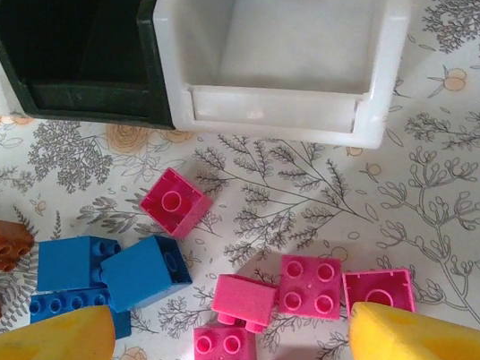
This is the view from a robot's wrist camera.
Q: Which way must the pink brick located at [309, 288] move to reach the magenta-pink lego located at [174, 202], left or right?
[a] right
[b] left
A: b
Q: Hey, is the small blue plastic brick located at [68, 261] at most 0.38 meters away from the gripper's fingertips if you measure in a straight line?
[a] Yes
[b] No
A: a
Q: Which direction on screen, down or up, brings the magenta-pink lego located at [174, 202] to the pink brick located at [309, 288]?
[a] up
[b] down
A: b
